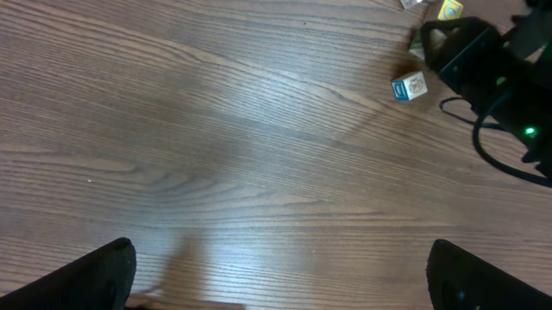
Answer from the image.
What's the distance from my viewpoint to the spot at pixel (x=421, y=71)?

37.5 centimeters

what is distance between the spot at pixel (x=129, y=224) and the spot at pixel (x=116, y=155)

9.4 centimeters

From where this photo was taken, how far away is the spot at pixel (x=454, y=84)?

32.0 centimeters

